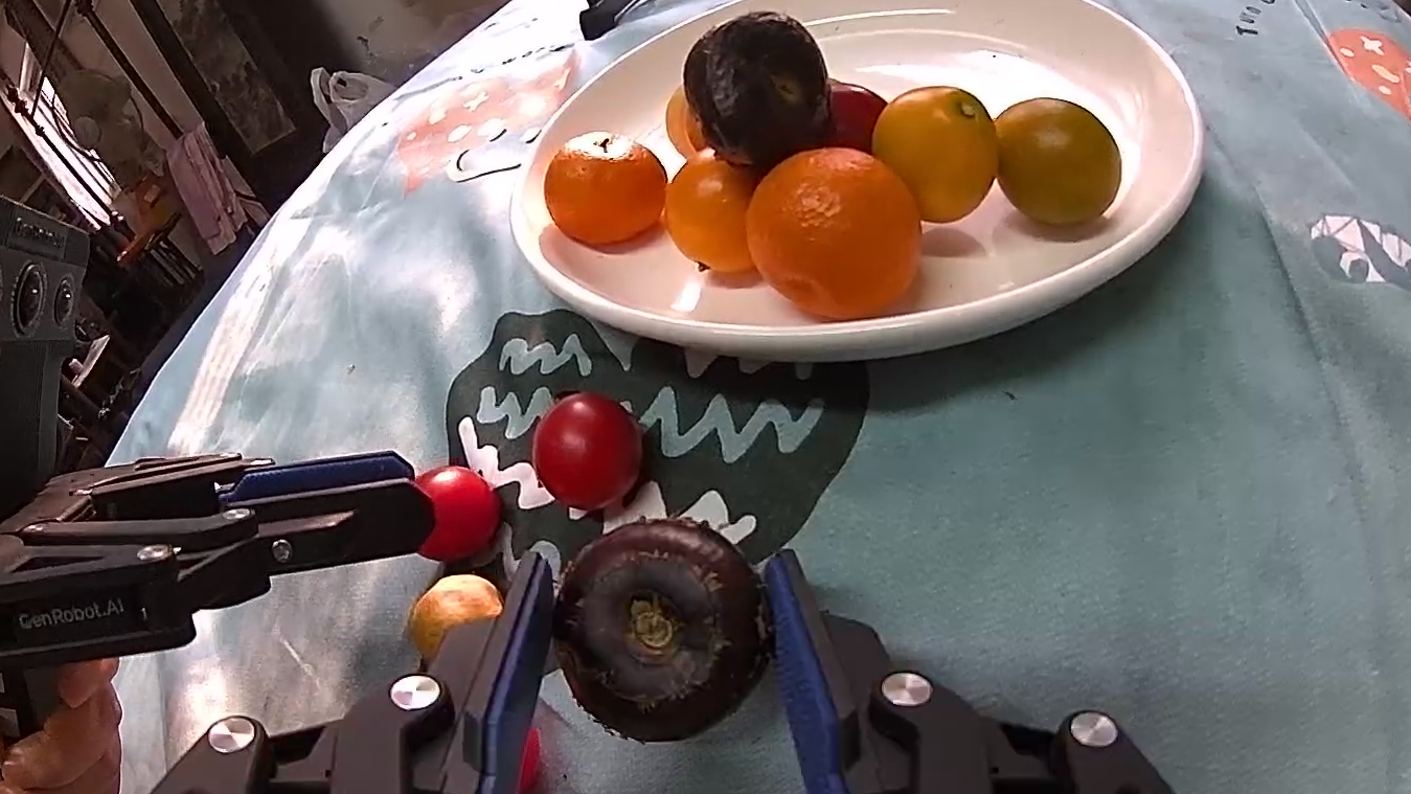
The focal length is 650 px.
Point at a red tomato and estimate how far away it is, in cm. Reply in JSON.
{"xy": [587, 444], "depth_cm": 16.5}
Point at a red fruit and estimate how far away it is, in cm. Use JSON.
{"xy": [855, 108], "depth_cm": 17.4}
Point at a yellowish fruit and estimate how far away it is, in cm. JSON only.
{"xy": [935, 136], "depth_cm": 14.3}
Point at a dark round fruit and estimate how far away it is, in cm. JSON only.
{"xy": [662, 628], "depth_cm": 11.1}
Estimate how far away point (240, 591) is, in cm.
11.2
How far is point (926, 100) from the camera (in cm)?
14.5
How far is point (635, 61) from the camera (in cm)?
28.6
